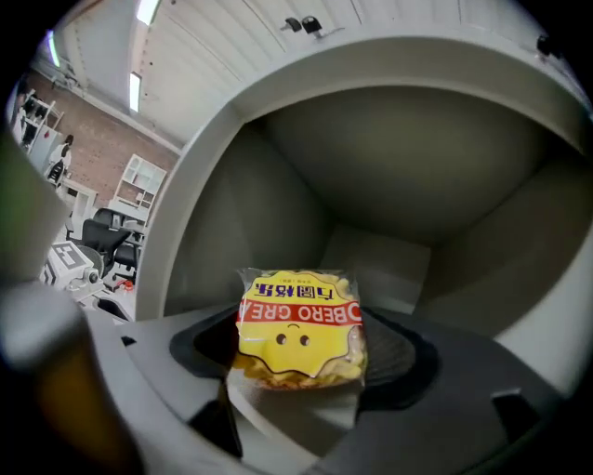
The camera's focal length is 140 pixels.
The spot at pixel [352, 251] is less than 93 centimeters from camera, true? (Y/N)
=> Y
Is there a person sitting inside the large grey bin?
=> No, there is nobody inside the grey bin.
What's the distance to the yellow snack packet at pixel [299, 327] from the camera position, in cm?
=> about 6.7 centimeters
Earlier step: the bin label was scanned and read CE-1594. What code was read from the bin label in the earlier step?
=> The bin label read CE-1594.
What's the distance from my viewpoint to the spot at pixel [224, 237], in cm?
=> about 15.8 centimeters
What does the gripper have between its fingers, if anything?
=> It appears to be holding a clear and yellow packet with a smiling face on it.
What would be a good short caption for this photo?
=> Gripper view into a grey bin
